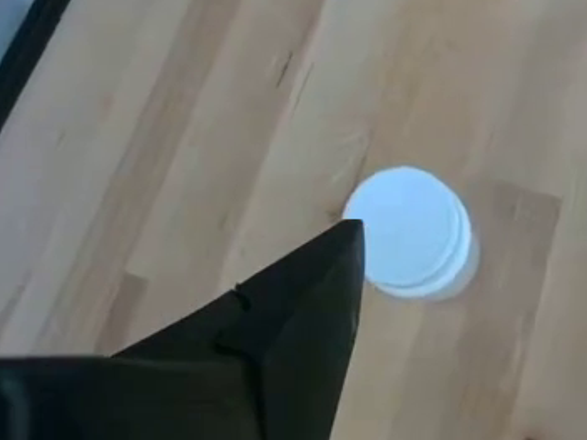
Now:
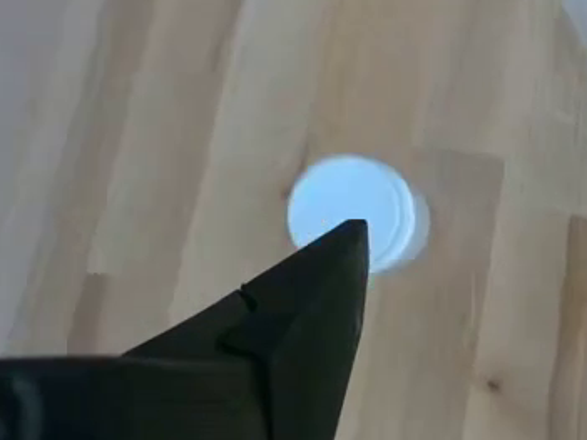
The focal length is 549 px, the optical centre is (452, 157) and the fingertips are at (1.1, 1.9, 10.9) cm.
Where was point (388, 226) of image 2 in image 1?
[440, 251]
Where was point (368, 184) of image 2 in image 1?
[427, 195]
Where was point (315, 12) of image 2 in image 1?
[383, 40]
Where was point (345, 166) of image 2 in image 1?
[405, 173]
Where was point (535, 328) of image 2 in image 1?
[582, 383]
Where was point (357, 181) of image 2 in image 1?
[416, 190]
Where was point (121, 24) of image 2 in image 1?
[196, 37]
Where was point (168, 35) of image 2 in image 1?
[239, 51]
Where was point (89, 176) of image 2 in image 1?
[144, 179]
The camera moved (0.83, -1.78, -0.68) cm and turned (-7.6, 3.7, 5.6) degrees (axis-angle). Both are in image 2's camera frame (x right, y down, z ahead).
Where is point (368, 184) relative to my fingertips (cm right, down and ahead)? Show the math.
Match in image 1: (427, 195)
Lens distortion: small
With the camera's turn undone = (427, 195) rotated by (7.6, -3.7, -5.6) degrees = (392, 126)
Shift in y = 126 - 184 = -58 px
Pixels from centre = 126 - 157 = -31 px
Depth = (focal length × move down - pixels from centre × move ahead) / shift = (549 × (-1.78) - (-31) × (-0.68)) / (-58) = (-977.22 - 21.08) / (-58) = -998.3 / (-58) = 17.2 cm
Right of the camera = (x - centre x) × depth / focal length = (368 - 452) × 17.2 / 549 = -2.6 cm
Down from the camera = (y - centre y) × depth / focal length = (184 - 157) × 17.2 / 549 = 0.8 cm
From the fingertips = (right, down, depth) - fingertips = (-2.6, 0.8, 17.2) - (1.1, 1.9, 10.9) = (-3.7, -1.1, 6.3) cm
Between the fingers? no
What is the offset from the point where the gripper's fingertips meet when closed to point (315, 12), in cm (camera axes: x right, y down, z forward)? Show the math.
Match in image 1: (383, 40)
Lens distortion: small
With the camera's turn undone = (383, 40) rotated by (7.6, -3.7, -5.6) degrees = (328, -31)
Shift in y = -31 - 12 = -43 px
Pixels from centre = -31 - 157 = -188 px
Depth = (focal length × move down - pixels from centre × move ahead) / shift = (549 × (-1.78) - (-188) × (-0.68)) / (-43) = (-977.22 - 127.84) / (-43) = -1105.06 / (-43) = 25.7 cm
Right of the camera = (x - centre x) × depth / focal length = (315 - 452) × 25.7 / 549 = -6.4 cm
Down from the camera = (y - centre y) × depth / focal length = (12 - 157) × 25.7 / 549 = -6.8 cm
From the fingertips = (right, down, depth) - fingertips = (-6.4, -6.8, 25.7) - (1.1, 1.9, 10.9) = (-7.5, -8.7, 14.8) cm
Between the fingers? no
